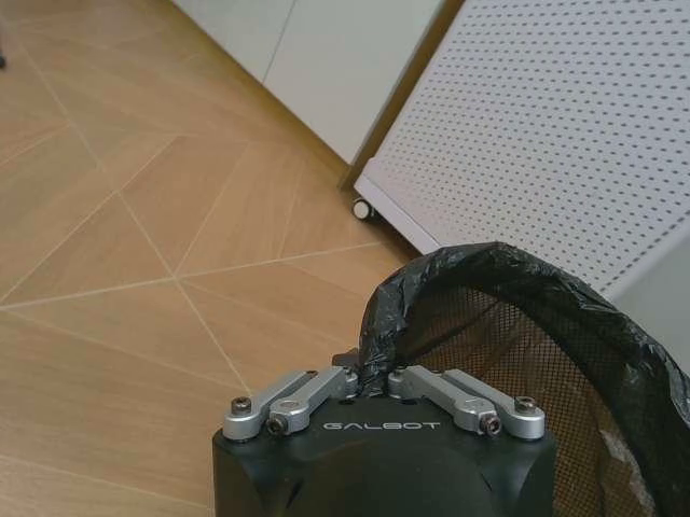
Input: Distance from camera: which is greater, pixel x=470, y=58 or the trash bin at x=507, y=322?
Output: Pixel x=470, y=58 is the farther one.
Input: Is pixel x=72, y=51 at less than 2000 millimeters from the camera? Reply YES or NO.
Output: YES.
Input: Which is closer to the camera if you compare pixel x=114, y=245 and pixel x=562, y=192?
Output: Pixel x=114, y=245 sits closer.
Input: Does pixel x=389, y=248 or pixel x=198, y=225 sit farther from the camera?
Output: I think pixel x=389, y=248.
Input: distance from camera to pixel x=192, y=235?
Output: It's about 693 millimeters away.
